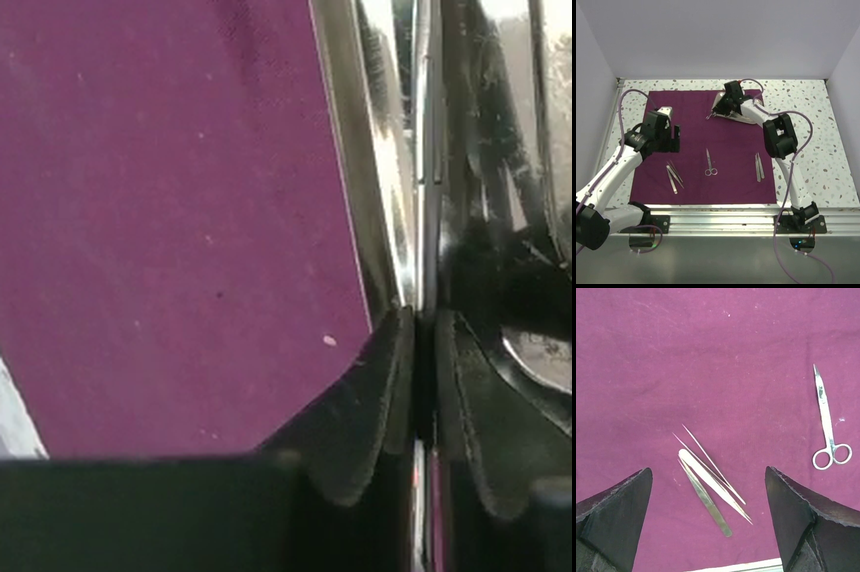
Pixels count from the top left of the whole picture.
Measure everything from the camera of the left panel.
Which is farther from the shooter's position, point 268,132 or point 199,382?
point 199,382

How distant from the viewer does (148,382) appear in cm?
29.5

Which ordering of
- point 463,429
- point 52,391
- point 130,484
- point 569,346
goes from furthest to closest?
point 52,391 → point 569,346 → point 463,429 → point 130,484

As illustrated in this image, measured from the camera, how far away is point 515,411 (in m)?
0.091

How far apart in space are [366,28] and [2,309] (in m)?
0.313

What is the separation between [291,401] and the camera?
21.7cm

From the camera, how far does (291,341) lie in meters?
0.202

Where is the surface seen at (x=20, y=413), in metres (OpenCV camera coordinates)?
(-0.158, 0.077, 0.512)

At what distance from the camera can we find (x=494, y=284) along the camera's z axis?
0.439 feet

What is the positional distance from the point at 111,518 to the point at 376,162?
0.113 meters

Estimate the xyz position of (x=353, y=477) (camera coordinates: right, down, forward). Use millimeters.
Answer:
(6, 18, 74)

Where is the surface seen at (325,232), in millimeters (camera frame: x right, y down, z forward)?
(9, -12, 170)

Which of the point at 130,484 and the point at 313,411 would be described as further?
the point at 313,411

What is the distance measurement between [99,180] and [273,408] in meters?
0.090

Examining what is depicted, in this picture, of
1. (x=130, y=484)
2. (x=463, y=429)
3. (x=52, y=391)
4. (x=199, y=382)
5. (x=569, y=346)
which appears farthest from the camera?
(x=52, y=391)

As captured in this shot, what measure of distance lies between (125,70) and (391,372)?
13.5cm

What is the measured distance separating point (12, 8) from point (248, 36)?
4.60 inches

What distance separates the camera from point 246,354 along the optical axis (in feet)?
0.737

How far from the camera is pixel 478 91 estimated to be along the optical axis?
0.391 feet

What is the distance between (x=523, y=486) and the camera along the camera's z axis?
6.8 centimetres

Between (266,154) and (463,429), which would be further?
(266,154)

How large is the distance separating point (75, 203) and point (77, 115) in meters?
0.039

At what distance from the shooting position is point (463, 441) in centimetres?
8.4
